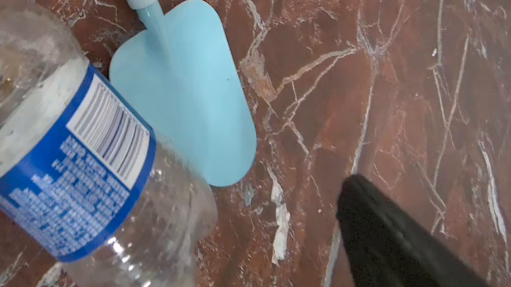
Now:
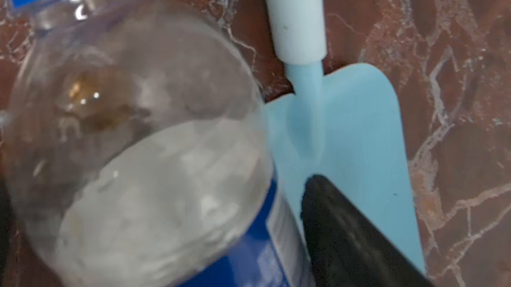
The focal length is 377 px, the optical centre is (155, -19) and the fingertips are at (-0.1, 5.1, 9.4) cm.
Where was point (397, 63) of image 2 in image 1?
out of view
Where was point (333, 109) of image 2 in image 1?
[174, 34]
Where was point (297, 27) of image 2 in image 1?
out of view
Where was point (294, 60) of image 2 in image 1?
[138, 6]
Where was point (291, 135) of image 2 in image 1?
[149, 58]
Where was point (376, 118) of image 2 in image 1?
[207, 35]
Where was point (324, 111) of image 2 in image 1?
[168, 37]
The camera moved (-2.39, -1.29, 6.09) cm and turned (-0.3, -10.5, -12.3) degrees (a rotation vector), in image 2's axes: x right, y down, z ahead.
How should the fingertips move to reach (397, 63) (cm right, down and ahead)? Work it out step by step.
Same point in image 1: out of view, so can't triangulate
Depth ≈ 16.1 cm
Right of the camera ≈ 10.4 cm
Down from the camera ≈ 3.3 cm
Offset = (right, down, depth) - fingertips = (10.4, 3.3, 16.1) - (-0.1, 5.1, 9.4) = (10.5, -1.8, 6.7) cm
Between the fingers? no
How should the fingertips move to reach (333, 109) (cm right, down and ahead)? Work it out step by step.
Same point in image 1: (174, 34)
Lens distortion: small
With the camera's turn undone = (174, 34) rotated by (0.3, 10.5, 12.3) degrees = (232, 44)
Disparity in x = 232 - 333 = -101 px
Pixels from centre = 232 - 155 = 77 px
Depth = (focal length × move right - pixels from centre × move ahead) / disparity = (377 × (-2.39) - 77 × 6.09) / (-101) = (-901.03 - 468.93) / (-101) = -1369.96 / (-101) = 13.6 cm
Right of the camera ≈ 6.4 cm
Down from the camera ≈ 4.3 cm
Offset = (right, down, depth) - fingertips = (6.4, 4.3, 13.6) - (-0.1, 5.1, 9.4) = (6.5, -0.8, 4.2) cm
Between the fingers? no
